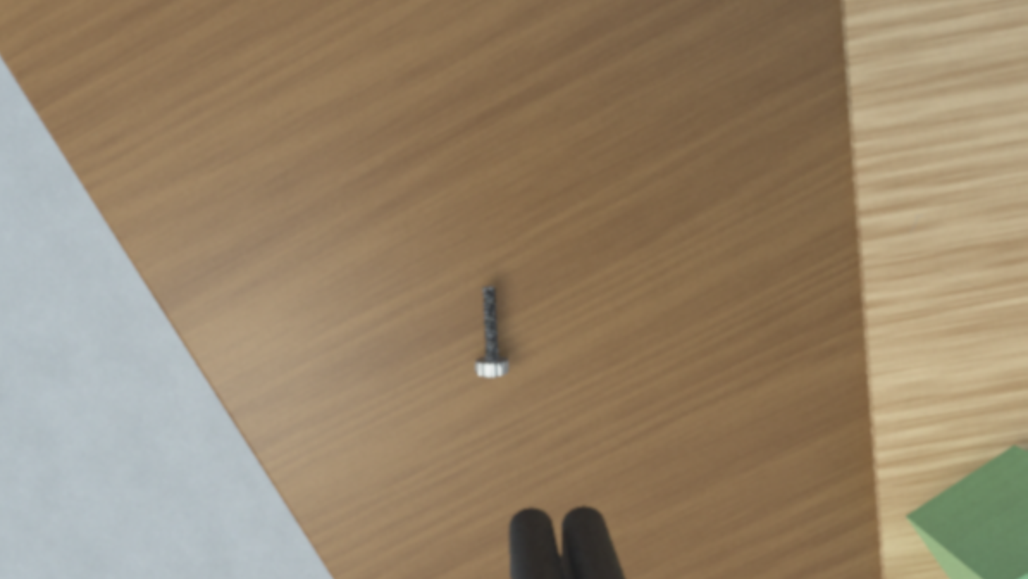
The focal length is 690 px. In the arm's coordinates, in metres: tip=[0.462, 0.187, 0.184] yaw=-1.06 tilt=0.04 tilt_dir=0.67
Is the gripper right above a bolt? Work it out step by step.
Bolt: at (491, 338)
Spot straight below the gripper: (510, 334)
Error right in the image ≈ -0.006 m
Error up in the image ≈ 0.000 m
Image right, in the arm's axes = (cos(yaw), sin(yaw)) = (cos(-1.06), sin(-1.06)) = (0.489, -0.872)
Image up, in the arm's axes = (-sin(yaw), cos(yaw)) = (0.872, 0.489)
Move = error right * image right + error up * image up = -0.006 * (0.489, -0.872) + 0.000 * (0.872, 0.489) = (-0.003, 0.005) m
Target = tip + move = (0.462, 0.187) + (-0.003, 0.005) = (0.459, 0.192) m
Distance to move = sqrt((-0.003)^2 + 0.005^2) = 0.006 m
Lined up (within 0.02 m)? 0.006 < 0.02, so yes
